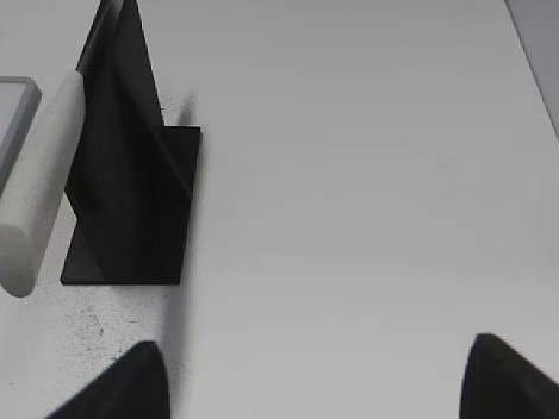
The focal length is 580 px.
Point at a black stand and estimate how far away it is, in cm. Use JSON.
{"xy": [134, 167], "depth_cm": 39.0}
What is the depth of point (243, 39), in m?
0.562
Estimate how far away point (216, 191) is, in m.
0.449
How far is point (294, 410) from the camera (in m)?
0.351
